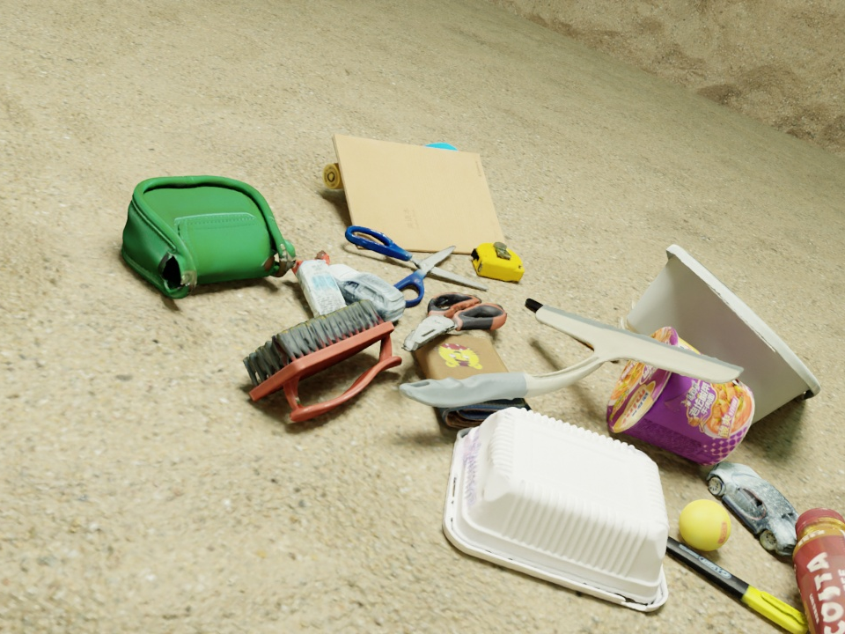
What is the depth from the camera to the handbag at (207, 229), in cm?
72.9
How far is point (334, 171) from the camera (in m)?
0.992
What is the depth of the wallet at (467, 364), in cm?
72.1
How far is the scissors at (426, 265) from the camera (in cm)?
87.5
